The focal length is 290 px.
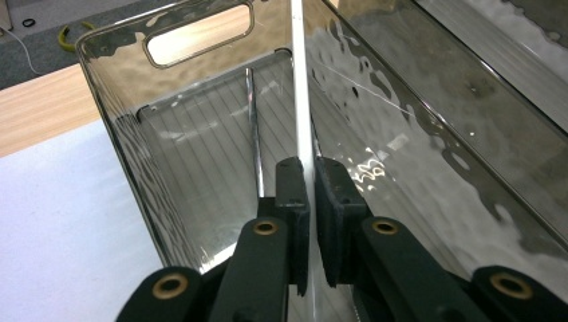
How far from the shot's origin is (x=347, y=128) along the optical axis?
237 millimetres

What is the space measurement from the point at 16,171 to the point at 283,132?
206mm

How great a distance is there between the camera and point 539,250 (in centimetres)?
13.7

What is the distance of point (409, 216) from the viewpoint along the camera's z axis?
206 millimetres

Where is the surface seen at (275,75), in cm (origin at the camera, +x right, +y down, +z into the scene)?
(-0.8, -7.6, 25.9)

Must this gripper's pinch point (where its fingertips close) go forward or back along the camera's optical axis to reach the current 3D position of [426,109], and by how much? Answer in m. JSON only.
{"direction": "forward", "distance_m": 0.045}

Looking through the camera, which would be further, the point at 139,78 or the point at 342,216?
the point at 139,78

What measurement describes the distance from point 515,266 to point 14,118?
1.256 feet

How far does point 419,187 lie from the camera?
0.195 metres

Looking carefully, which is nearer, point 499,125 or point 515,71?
point 499,125

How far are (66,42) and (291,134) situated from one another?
1466 mm

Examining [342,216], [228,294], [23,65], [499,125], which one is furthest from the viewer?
[23,65]

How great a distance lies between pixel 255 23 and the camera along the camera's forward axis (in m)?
0.237

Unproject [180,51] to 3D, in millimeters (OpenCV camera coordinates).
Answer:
(-80, -85, 224)

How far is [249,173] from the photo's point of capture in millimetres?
218

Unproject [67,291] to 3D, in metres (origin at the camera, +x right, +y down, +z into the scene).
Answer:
(-0.138, 0.083, 0.184)

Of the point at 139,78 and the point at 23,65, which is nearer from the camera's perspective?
the point at 139,78

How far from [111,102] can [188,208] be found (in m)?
0.084

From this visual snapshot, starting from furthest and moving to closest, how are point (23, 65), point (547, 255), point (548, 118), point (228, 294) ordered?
point (23, 65), point (548, 118), point (547, 255), point (228, 294)

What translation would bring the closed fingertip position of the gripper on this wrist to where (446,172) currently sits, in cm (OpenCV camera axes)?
(8.4, -0.1, 5.3)

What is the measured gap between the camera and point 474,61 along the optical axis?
0.574 feet

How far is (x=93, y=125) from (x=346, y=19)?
0.699 feet

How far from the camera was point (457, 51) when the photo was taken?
7.17 inches

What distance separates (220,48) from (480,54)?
0.245 m

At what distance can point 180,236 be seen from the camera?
0.168 m

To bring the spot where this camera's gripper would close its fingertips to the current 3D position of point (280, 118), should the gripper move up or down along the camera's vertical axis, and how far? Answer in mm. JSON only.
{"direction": "up", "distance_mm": 43}

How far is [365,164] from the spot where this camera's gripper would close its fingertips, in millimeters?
122
